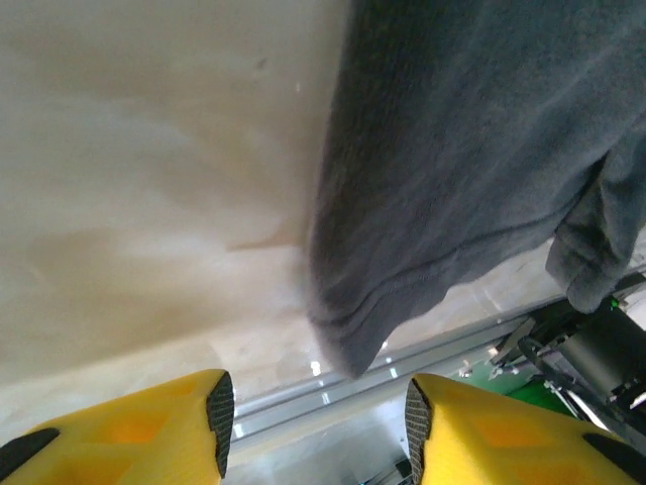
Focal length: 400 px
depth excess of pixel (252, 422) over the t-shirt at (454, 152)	89mm
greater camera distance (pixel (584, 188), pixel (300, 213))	pixel (584, 188)
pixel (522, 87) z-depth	82mm
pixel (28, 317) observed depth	72mm
